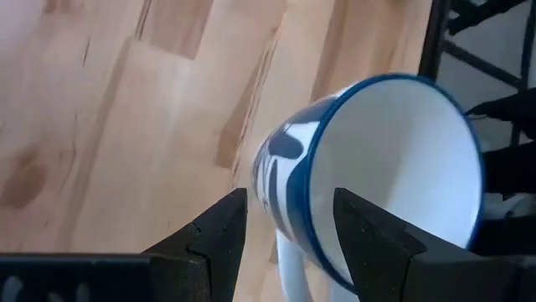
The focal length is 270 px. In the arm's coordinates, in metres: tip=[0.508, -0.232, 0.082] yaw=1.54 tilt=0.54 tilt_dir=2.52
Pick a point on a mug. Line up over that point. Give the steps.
Mug: pixel (380, 142)
Going straight down, the gripper lands at: (294, 200)
Error right in the image ~ 0.040 m
Error up in the image ~ 0.025 m
Image right, in the arm's axes = (cos(yaw), sin(yaw)) = (cos(1.54), sin(1.54)) = (0.031, 1.000)
Image up, in the arm's axes = (-sin(yaw), cos(yaw)) = (-1.000, 0.031)
Move = error right * image right + error up * image up = 0.040 * (0.031, 1.000) + 0.025 * (-1.000, 0.031) = (-0.024, 0.041) m
New position = tip + move = (0.508, -0.232) + (-0.024, 0.041) = (0.484, -0.191) m
Length of the move = sqrt((-0.024)**2 + 0.041**2) = 0.048 m
Lined up already (within 0.02 m)? 0.048 >= 0.02, so no
